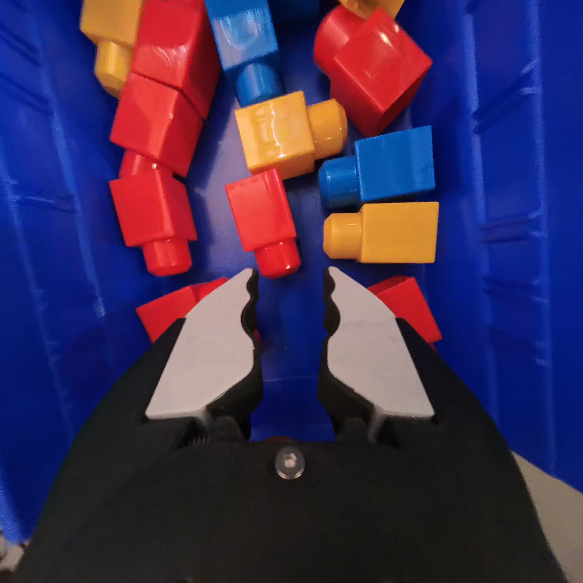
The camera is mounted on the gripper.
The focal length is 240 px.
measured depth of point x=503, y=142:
9.3 cm
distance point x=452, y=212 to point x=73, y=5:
24.1 cm
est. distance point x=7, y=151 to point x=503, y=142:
19.9 cm
